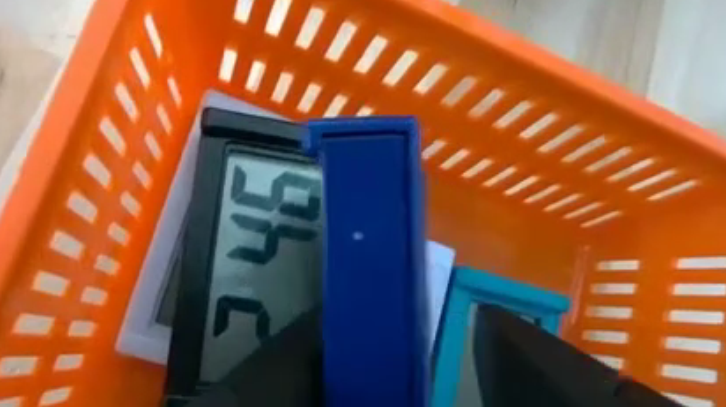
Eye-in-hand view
To reach the black-and-white display at (242, 247), the hand has to go left.
From the current fingertip position, the teal box at (451, 369) is reached by moving 0.012 m right, 0.021 m down and 0.017 m forward.
Ignoring sideways offset, the black-and-white display at (242, 247) is ahead of the fingertips along the gripper's pointing direction by 0.009 m.
Straight-line range from the fingertips to the long dark blue block at (372, 309): 0.035 m.
The gripper, to aim squarely at the black-and-white display at (242, 247), must move in the image up.
